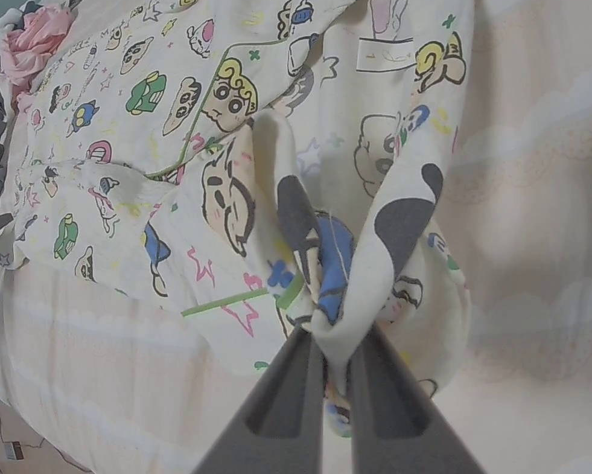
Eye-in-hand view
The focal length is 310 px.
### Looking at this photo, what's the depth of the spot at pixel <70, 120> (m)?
0.334 m.

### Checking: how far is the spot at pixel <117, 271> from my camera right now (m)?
0.222 m.

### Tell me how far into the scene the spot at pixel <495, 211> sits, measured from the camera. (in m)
0.110 m.

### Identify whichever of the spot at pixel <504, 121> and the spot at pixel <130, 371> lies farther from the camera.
The spot at pixel <130, 371>.

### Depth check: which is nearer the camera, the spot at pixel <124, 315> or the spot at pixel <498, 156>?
The spot at pixel <498, 156>.

